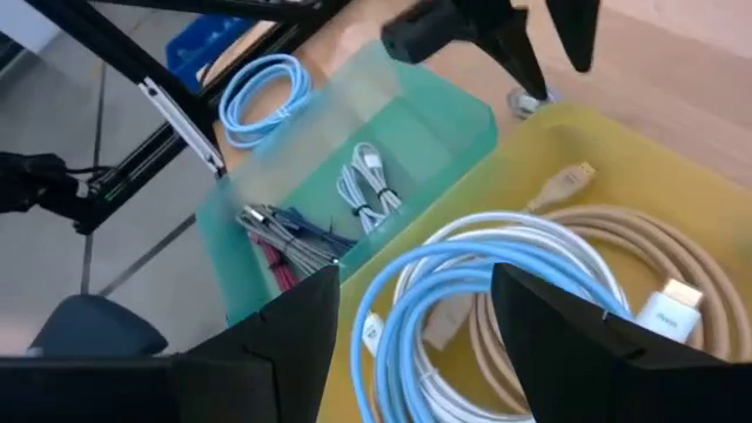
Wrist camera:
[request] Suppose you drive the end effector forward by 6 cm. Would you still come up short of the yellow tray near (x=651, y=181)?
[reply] Yes
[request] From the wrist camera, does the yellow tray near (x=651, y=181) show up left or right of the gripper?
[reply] Going by the photo, right.
